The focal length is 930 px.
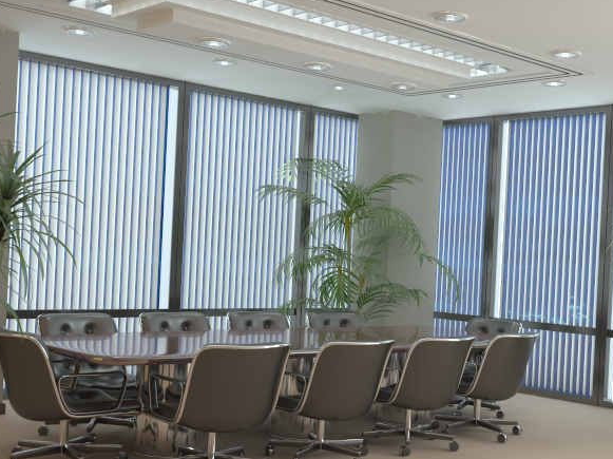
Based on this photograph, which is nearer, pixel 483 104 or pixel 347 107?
pixel 483 104

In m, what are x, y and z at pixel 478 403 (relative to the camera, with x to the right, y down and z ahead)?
(1.39, 1.41, 7.40)

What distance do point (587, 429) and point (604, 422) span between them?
48cm

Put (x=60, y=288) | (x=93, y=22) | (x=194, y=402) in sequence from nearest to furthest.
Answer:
(x=194, y=402) < (x=93, y=22) < (x=60, y=288)

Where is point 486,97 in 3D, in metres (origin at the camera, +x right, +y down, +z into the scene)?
(1.81, -1.32, 9.23)

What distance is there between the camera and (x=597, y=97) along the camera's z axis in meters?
8.85

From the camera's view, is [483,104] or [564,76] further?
[483,104]

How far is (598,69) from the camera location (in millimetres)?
7575

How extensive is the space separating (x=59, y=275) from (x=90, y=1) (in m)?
2.97

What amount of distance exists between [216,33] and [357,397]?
2620 millimetres

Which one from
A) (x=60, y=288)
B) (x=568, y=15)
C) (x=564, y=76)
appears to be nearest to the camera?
(x=568, y=15)

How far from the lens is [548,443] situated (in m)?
7.10

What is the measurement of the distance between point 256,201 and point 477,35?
4.01 meters

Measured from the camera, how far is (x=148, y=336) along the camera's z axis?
22.3ft

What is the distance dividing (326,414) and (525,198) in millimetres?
4969

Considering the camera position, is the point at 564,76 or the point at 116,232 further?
the point at 116,232

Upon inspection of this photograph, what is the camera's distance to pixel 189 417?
5487mm

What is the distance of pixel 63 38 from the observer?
779 centimetres

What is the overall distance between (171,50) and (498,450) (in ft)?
13.8

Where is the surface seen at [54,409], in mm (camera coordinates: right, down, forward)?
(-1487, 1072, 5635)

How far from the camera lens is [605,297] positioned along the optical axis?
911 centimetres

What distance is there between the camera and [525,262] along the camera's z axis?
33.0ft

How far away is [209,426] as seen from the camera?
18.0 feet
